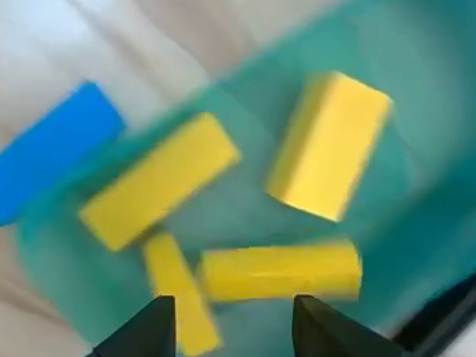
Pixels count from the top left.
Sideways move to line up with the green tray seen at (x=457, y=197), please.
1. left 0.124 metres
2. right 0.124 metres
2.
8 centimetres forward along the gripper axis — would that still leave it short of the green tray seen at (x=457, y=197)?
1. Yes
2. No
1.
